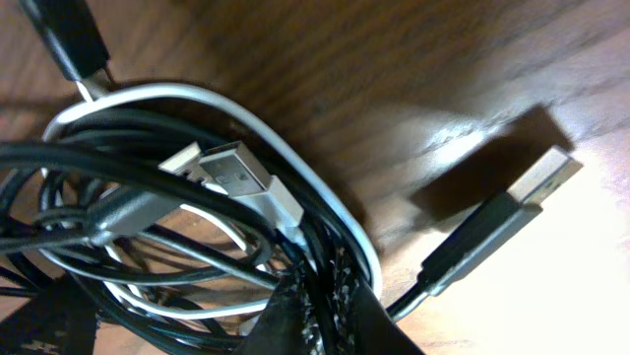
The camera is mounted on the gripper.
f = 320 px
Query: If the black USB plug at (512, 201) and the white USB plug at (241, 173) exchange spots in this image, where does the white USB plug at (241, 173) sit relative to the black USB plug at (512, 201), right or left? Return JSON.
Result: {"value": "right"}
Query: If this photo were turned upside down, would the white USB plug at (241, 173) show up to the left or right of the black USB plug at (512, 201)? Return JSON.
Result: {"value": "right"}
